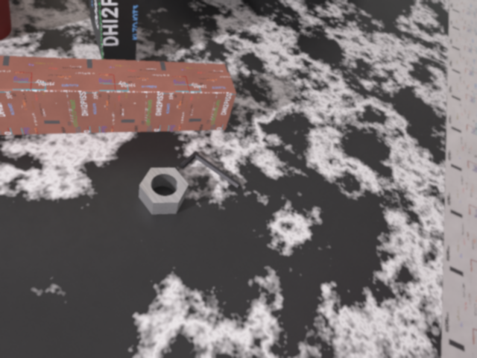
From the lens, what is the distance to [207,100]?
0.325 meters

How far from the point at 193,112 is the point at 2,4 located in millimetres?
196

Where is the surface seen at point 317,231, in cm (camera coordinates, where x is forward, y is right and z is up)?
(32.2, 6.6, -4.4)

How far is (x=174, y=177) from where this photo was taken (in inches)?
11.73

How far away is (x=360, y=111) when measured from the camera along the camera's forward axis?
43.2 cm

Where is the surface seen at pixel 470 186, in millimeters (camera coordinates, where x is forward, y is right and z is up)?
(1659, 1008, -31)

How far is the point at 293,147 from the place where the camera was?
0.373 m

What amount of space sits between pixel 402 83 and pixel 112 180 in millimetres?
379

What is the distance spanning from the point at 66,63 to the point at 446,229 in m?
1.535

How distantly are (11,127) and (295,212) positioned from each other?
23.8cm

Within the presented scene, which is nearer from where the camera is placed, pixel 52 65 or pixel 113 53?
pixel 52 65

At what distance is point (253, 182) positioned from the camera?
13.21 inches

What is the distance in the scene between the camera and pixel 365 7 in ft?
1.923

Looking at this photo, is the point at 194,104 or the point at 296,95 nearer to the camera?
the point at 194,104

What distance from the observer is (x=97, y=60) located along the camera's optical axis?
0.308 m

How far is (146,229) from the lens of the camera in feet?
0.936

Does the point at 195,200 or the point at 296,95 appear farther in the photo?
the point at 296,95
